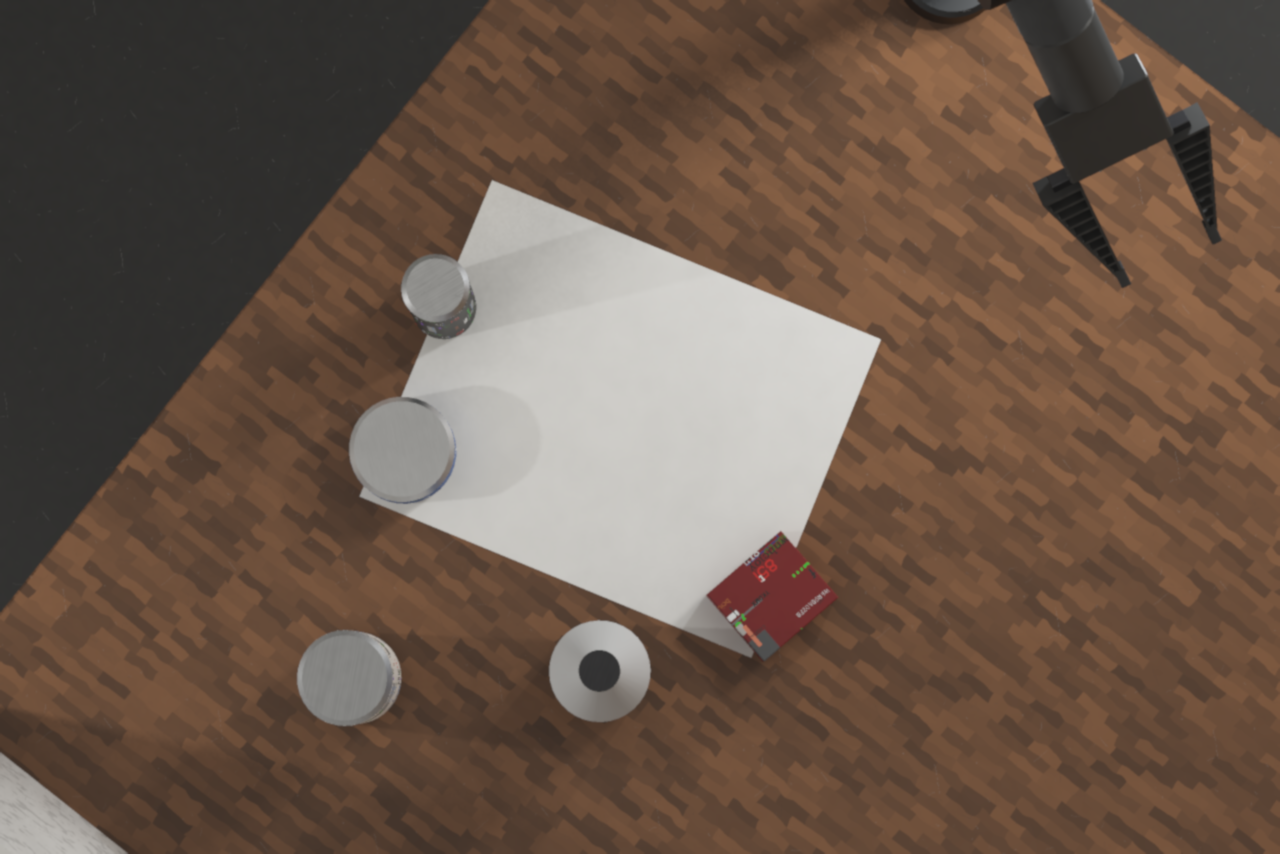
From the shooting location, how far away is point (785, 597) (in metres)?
2.527

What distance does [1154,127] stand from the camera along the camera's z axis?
7.093ft

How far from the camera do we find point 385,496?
2.524 m

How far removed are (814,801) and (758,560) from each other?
201mm

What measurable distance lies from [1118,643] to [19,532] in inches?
52.27

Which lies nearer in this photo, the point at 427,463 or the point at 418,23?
the point at 427,463

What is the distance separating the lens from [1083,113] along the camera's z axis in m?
2.143

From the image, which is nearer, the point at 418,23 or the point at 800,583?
the point at 800,583

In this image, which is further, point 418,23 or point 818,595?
point 418,23

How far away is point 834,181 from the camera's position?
258.2cm

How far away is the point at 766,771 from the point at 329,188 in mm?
1097

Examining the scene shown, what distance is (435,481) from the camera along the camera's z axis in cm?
252.3

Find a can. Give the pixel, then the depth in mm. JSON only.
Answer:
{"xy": [348, 677], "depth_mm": 2436}

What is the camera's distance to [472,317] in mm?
2545

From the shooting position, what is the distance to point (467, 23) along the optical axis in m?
3.410

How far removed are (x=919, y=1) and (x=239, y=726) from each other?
80.7 cm

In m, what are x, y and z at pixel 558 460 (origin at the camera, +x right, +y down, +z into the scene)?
(-0.066, 0.027, 2.561)

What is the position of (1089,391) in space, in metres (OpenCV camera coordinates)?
(0.368, -0.029, 2.570)
